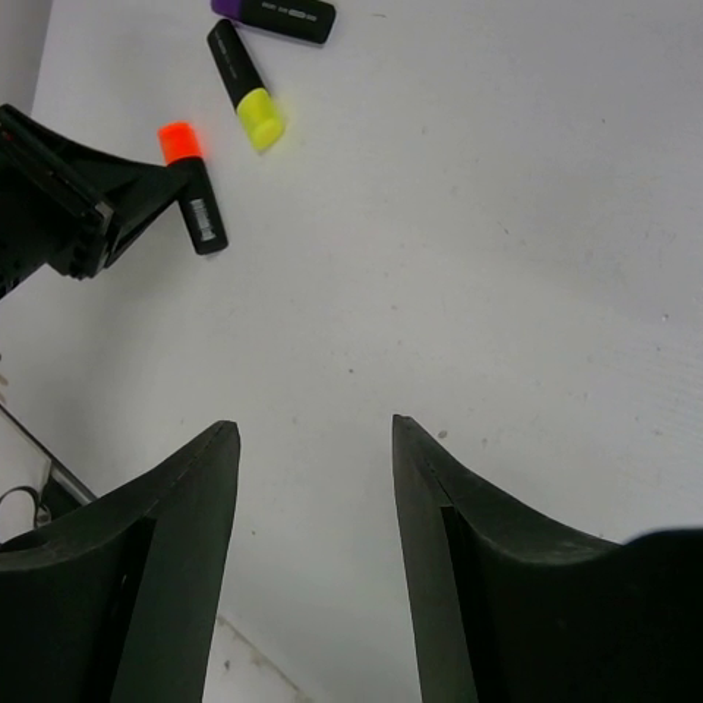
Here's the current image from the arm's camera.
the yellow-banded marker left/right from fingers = Left 2 in.
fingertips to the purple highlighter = 12 in.
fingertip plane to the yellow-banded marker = 12 in.
